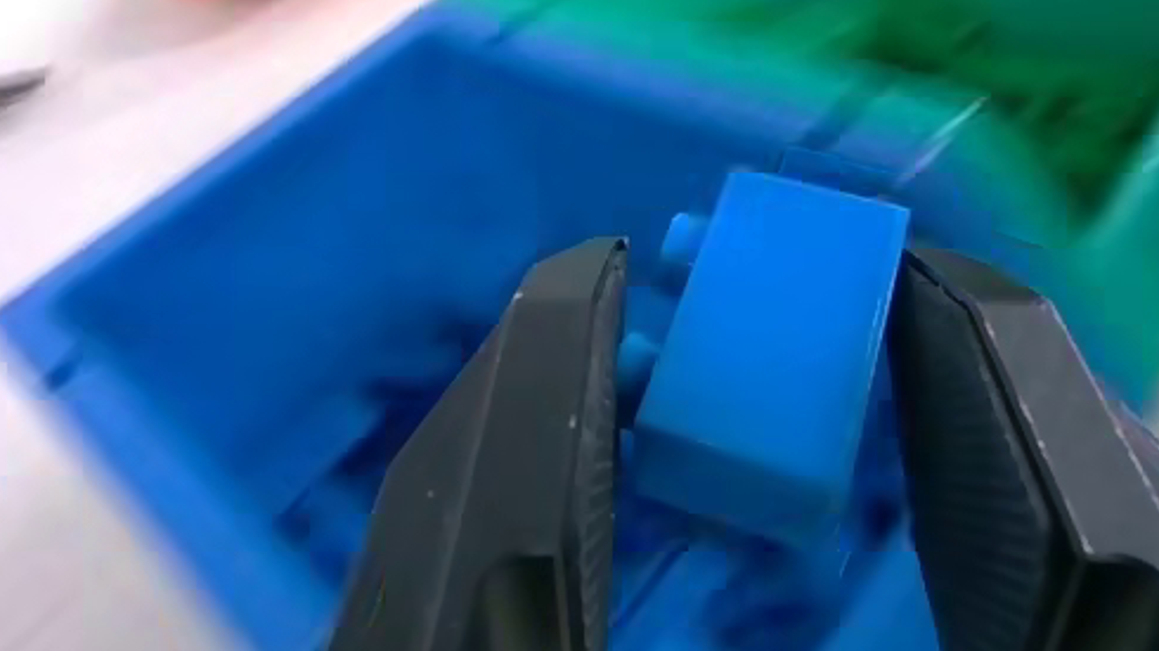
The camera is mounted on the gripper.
Prompt: Please, the length of the short blue block at 769,342 (centimeters)?
Response: ~3.5 cm

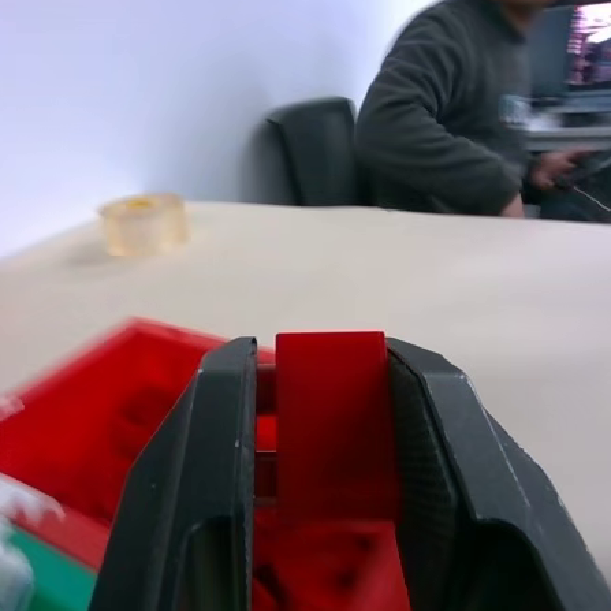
Prompt: Please, the length of the short red block at 328,410 (centimeters)?
Response: ~3.0 cm

